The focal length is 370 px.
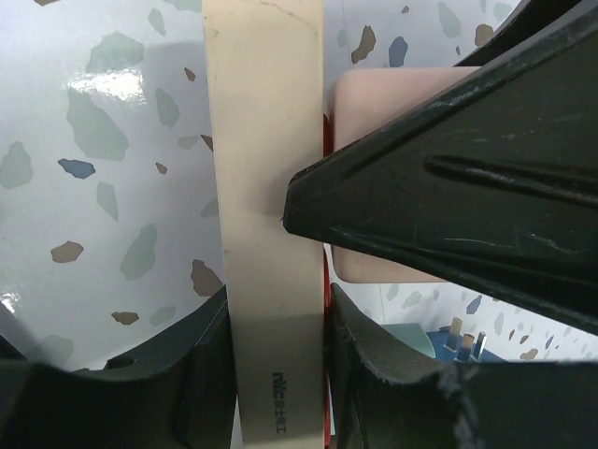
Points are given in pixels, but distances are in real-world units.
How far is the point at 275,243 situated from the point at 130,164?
0.076 meters

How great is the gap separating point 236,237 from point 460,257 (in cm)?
5.6

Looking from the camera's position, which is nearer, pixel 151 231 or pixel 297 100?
pixel 297 100

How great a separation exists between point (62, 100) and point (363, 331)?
12.4 cm

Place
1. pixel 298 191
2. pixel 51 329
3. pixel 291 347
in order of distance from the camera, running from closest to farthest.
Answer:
1. pixel 298 191
2. pixel 291 347
3. pixel 51 329

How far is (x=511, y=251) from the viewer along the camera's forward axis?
0.076 meters

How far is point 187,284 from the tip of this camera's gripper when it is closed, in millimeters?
46

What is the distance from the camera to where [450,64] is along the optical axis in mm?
207

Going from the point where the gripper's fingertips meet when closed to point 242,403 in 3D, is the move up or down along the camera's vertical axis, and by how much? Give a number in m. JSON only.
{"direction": "down", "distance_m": 0.032}

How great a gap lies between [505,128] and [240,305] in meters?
0.078

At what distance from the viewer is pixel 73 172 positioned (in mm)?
130

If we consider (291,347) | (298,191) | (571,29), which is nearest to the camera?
(571,29)

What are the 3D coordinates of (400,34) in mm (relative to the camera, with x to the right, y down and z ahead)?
(49, -99, 186)

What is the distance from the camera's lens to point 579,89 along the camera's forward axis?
6.2 centimetres

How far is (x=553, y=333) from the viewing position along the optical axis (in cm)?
36.0

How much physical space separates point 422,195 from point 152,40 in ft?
0.379

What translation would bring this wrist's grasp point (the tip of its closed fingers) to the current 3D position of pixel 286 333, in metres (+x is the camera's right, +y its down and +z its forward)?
(0.003, 0.007, -0.040)

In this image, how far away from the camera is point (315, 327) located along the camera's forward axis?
0.108 m

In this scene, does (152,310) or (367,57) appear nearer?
(152,310)

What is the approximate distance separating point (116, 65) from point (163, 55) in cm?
1.7

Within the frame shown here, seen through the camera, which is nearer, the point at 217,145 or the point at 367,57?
the point at 217,145

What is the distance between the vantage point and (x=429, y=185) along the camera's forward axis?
0.250 feet

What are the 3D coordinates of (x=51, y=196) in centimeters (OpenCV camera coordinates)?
(-9.0, -1.1, 12.8)

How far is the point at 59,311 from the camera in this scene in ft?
0.453

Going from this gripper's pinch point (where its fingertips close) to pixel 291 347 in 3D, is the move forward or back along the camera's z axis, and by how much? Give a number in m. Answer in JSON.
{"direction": "back", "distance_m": 0.039}

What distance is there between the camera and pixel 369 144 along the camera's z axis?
78mm

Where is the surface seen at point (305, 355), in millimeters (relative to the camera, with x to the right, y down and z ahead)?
(0, 39, 111)
